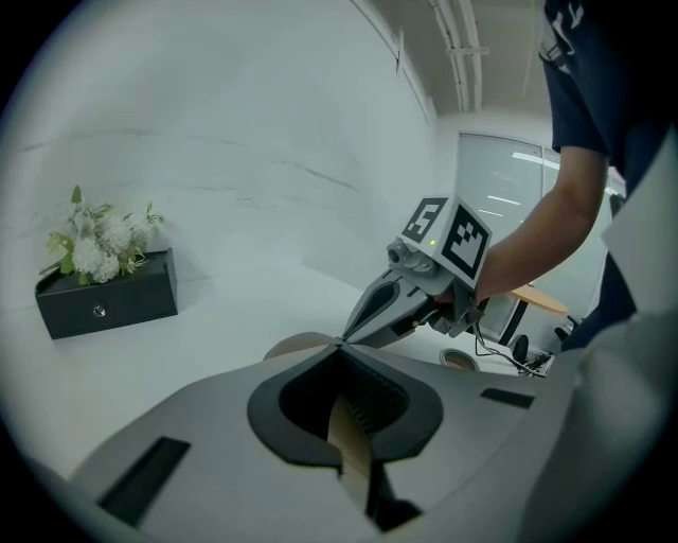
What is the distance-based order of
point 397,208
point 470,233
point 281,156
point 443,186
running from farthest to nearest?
point 443,186 > point 397,208 > point 281,156 > point 470,233

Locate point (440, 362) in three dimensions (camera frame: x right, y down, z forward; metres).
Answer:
(0.149, 0.136, 0.191)

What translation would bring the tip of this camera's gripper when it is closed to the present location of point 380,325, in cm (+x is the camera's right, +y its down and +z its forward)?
(3.4, 0.2, 4.0)

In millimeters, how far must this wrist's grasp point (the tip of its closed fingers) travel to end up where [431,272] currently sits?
100

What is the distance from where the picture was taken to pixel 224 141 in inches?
9.95

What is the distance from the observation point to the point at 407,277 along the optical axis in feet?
0.555

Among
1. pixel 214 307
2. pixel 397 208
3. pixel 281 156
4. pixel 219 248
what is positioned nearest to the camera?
pixel 214 307

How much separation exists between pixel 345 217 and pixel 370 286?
50.1cm

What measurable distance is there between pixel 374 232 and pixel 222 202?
0.752 meters

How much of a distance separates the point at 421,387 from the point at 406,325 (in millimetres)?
109

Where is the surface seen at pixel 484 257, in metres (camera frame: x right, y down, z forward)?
(0.142, -0.011, 0.123)

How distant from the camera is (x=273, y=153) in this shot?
35.1cm

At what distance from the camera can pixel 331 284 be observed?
16.33 inches

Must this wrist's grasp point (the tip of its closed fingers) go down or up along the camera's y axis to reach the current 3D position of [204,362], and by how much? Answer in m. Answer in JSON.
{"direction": "down", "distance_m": 0.053}

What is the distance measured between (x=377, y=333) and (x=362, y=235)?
69.7 cm

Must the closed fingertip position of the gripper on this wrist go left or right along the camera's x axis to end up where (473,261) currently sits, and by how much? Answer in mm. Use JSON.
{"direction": "right", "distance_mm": 116}

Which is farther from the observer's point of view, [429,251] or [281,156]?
[281,156]

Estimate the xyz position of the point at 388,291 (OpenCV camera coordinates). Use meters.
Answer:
(0.062, 0.027, 0.192)

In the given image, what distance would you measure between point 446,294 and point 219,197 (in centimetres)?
44.5

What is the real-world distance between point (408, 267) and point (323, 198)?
0.459 m

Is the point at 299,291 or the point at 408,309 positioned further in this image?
the point at 299,291

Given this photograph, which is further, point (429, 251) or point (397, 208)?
point (397, 208)

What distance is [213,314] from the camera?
0.707 feet

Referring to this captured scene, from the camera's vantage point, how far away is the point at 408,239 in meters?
0.163

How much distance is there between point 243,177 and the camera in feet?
1.047

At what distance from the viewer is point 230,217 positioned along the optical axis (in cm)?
32.9

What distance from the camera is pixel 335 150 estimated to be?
49.6 centimetres
